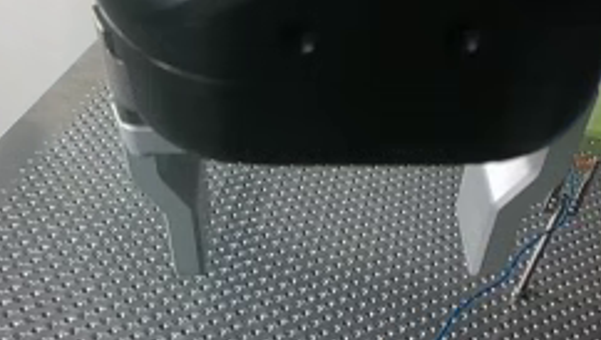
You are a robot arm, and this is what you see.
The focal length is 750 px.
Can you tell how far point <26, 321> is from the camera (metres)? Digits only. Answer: 0.643
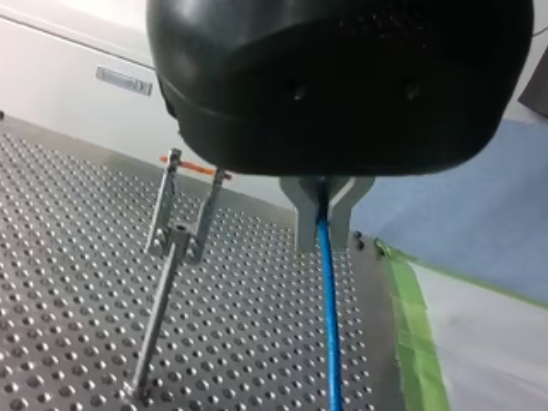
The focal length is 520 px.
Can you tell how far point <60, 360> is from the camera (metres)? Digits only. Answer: 0.348
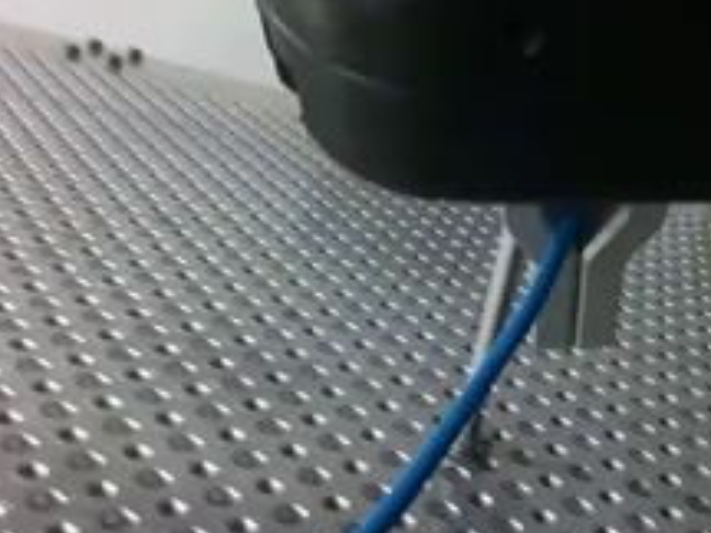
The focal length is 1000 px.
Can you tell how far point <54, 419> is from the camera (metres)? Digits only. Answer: 0.315
